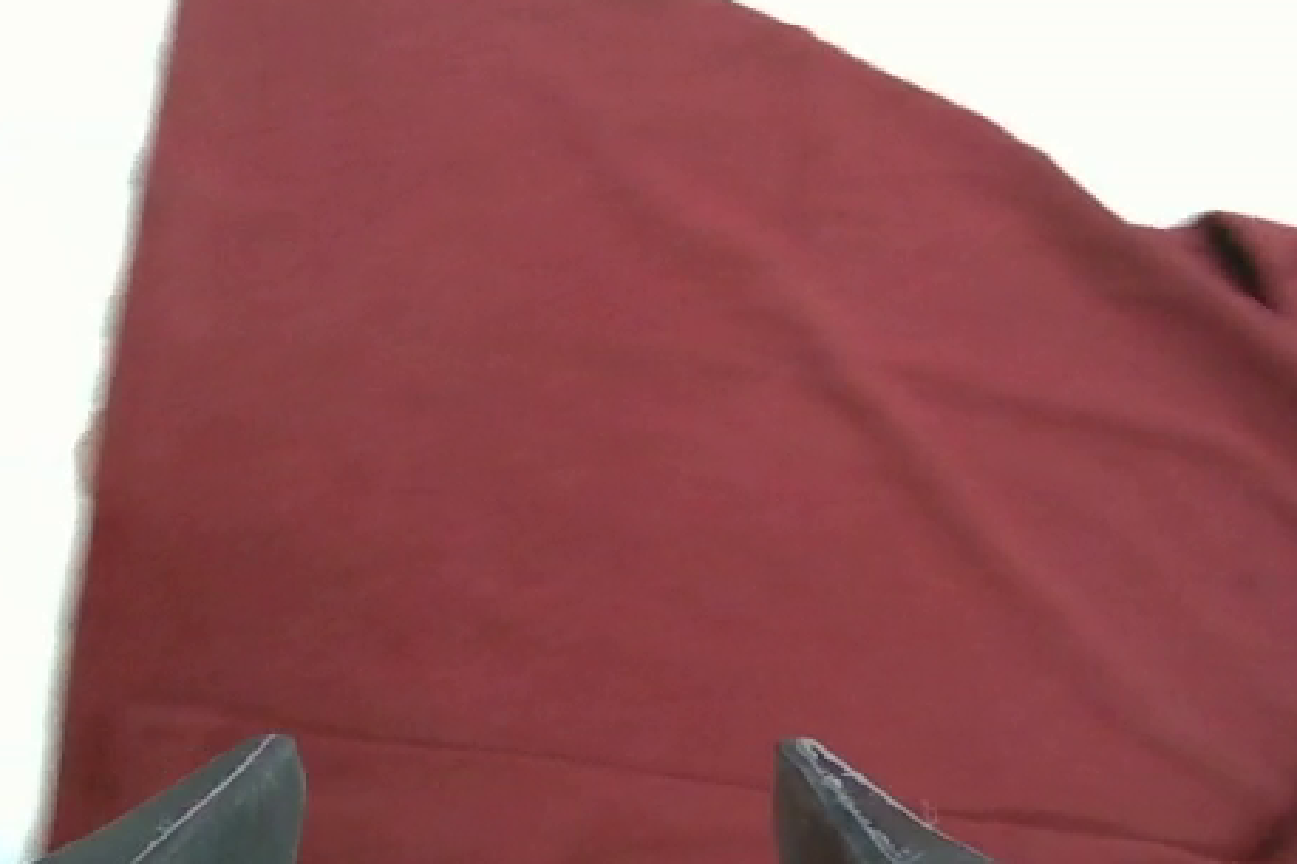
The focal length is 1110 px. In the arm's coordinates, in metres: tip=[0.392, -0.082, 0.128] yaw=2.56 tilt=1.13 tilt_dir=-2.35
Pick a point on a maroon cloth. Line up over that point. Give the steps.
Maroon cloth: pixel (627, 398)
Where the gripper would land: (351, 802)
Offset right in the picture ≈ 0.069 m
Offset up in the picture ≈ 0.110 m
Picture right, in the arm's axes = (cos(yaw), sin(yaw)) = (cos(2.56), sin(2.56)) = (-0.836, 0.549)
Picture up, in the arm's axes = (-sin(yaw), cos(yaw)) = (-0.549, -0.836)
Move = offset right × picture right + offset up × picture up = 0.069 × (-0.836, 0.549) + 0.110 × (-0.549, -0.836) = (-0.118, -0.054) m
New position = tip + move = (0.392, -0.082) + (-0.118, -0.054) = (0.274, -0.136) m
Length of the move = √((-0.118)² + (-0.054)²) = 0.130 m
Lined up before moving (within 0.02 m)? 0.130 ≥ 0.02, so no
